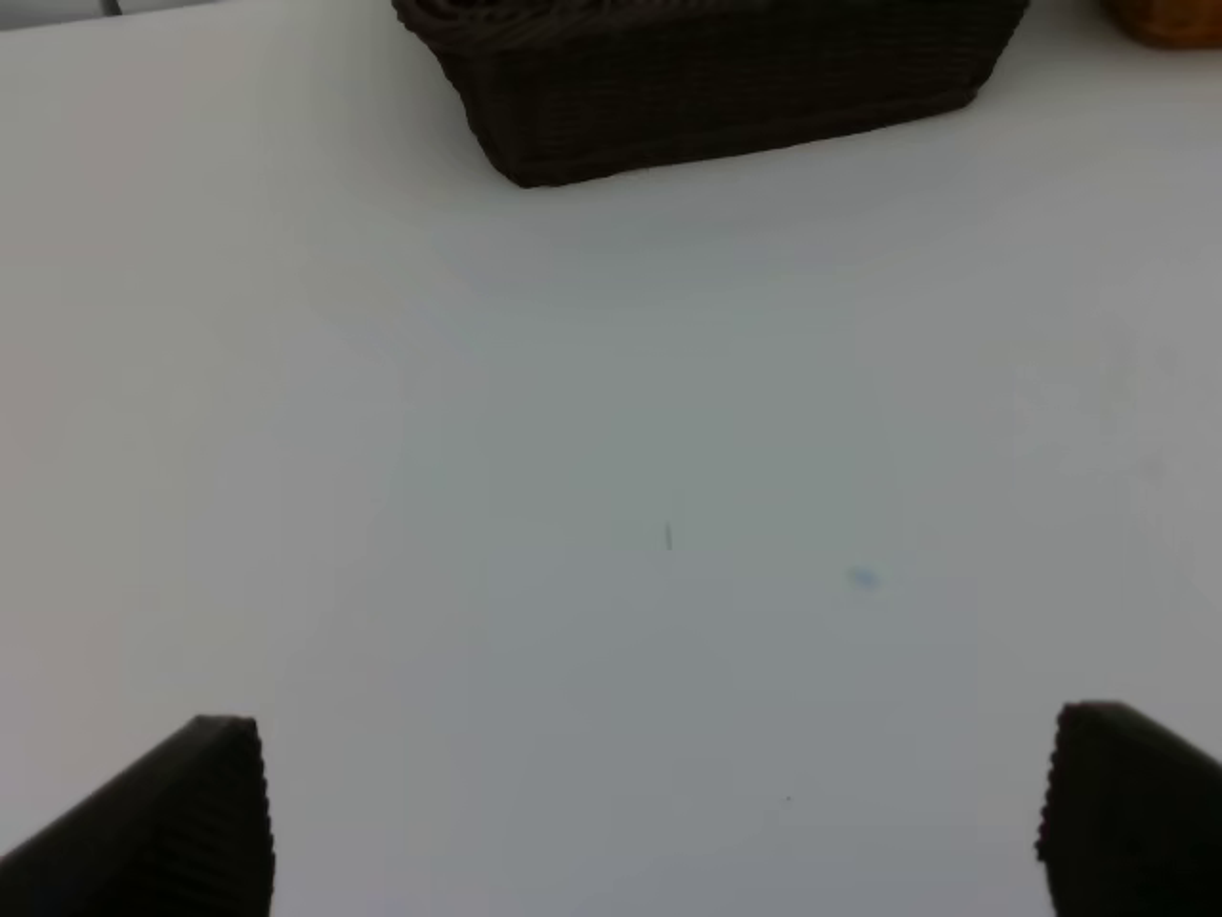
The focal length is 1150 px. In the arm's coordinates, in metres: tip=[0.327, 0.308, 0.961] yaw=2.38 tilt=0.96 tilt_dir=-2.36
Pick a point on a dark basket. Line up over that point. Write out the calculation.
Dark basket: pixel (726, 86)
Where the gripper would land: below the picture
Error right in the picture ~ 0.056 m
Error up in the picture ~ 0.375 m
Picture right, in the arm's axes = (cos(yaw), sin(yaw)) = (cos(2.38), sin(2.38)) = (-0.724, 0.690)
Picture up, in the arm's axes = (-sin(yaw), cos(yaw)) = (-0.690, -0.724)
Move = error right * picture right + error up * picture up = 0.056 * (-0.724, 0.690) + 0.375 * (-0.690, -0.724) = (-0.299, -0.233) m
Target = tip + move = (0.327, 0.308) + (-0.299, -0.233) = (0.028, 0.075) m
Length of the move = sqrt((-0.299)**2 + (-0.233)**2) = 0.379 m
Lined up already (within 0.02 m)? 0.379 >= 0.02, so no
